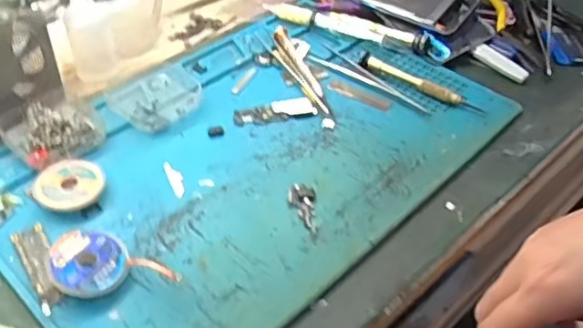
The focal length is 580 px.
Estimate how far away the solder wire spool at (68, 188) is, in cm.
39.5
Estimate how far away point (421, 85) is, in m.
0.49
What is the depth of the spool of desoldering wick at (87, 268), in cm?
34.6
